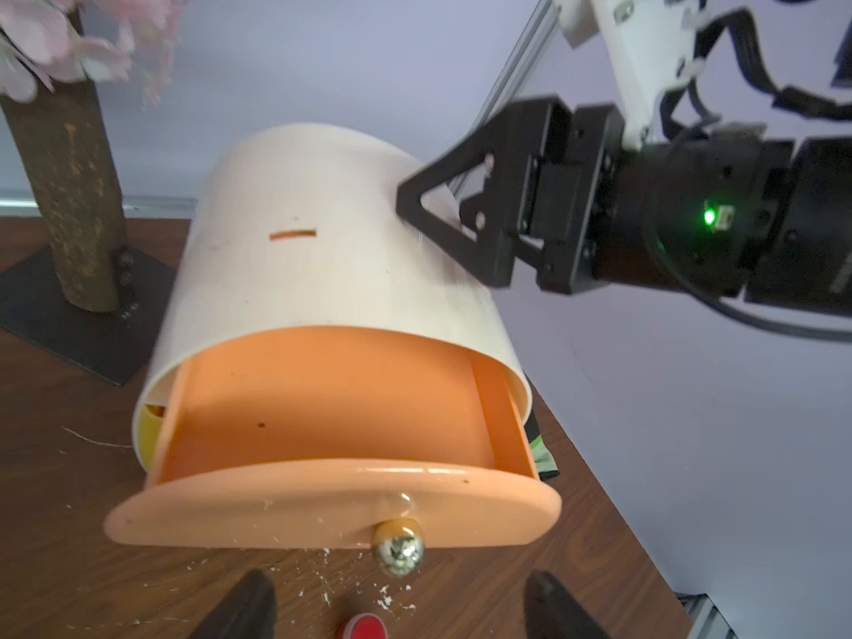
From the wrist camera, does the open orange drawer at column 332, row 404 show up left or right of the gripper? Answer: The open orange drawer at column 332, row 404? left.
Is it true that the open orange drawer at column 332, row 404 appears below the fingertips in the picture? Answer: No.
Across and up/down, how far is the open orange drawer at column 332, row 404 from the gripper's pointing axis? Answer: It's 0.034 metres left and 0.026 metres down in the gripper's frame.
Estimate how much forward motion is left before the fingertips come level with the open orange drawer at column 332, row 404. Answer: Something like 0.113 metres.
